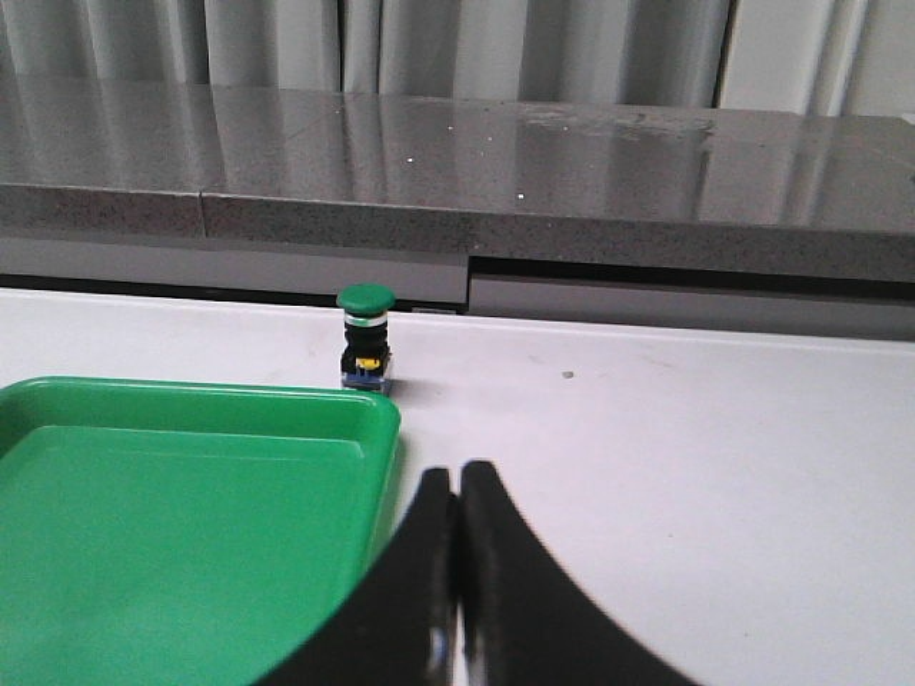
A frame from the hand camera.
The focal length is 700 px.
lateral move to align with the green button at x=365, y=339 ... 6.1 centimeters left.
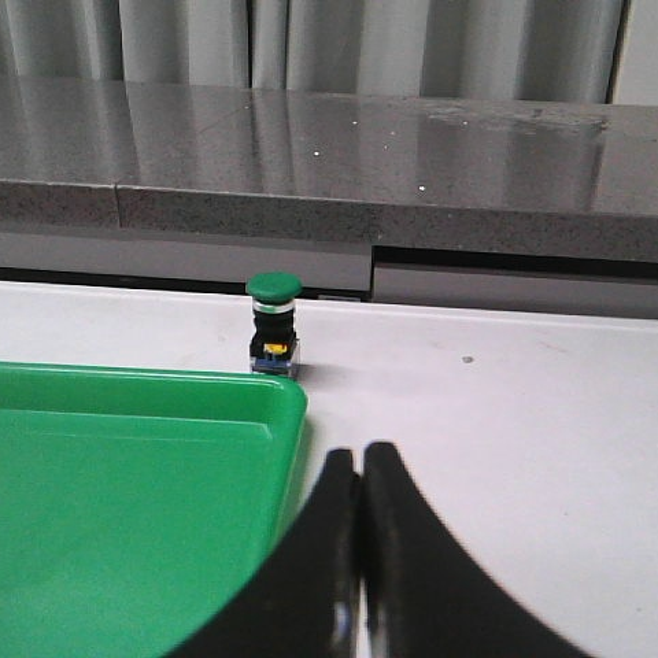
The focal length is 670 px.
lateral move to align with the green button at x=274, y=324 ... 5.9 centimeters left.
